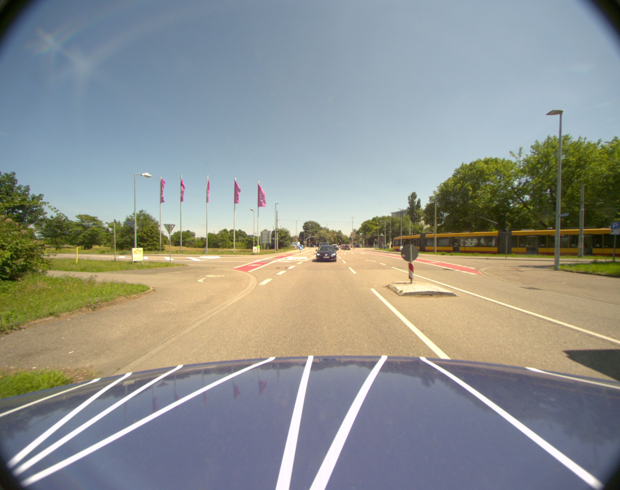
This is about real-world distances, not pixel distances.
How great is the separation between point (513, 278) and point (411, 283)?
5846mm

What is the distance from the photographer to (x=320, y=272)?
13.0 meters

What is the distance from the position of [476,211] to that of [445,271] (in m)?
41.1

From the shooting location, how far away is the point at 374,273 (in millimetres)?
12252

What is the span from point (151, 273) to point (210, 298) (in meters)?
7.82

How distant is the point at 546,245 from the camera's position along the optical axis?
26.1 metres

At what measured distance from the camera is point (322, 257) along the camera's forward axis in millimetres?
19215

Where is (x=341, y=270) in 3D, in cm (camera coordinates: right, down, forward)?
(197, 145, 1397)

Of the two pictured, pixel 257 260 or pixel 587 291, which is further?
pixel 257 260

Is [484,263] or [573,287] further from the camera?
[484,263]

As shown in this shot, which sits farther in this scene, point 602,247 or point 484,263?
point 602,247

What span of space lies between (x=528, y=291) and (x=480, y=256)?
21.6 meters

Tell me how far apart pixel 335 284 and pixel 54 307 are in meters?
8.03

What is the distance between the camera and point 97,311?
504cm

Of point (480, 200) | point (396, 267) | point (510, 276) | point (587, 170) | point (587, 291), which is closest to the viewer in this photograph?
point (587, 291)

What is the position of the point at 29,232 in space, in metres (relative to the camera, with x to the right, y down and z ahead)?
(-10.55, -0.57, 8.15)

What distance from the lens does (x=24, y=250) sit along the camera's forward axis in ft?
25.0

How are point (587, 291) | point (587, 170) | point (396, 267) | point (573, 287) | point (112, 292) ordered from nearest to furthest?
1. point (112, 292)
2. point (587, 291)
3. point (573, 287)
4. point (396, 267)
5. point (587, 170)

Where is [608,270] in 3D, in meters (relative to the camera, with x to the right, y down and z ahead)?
(13.41, 1.06, 9.83)

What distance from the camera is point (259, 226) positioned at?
119 ft

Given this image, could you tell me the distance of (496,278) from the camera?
35.6ft

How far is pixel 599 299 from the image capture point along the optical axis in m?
6.75

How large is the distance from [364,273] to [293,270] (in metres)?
4.47
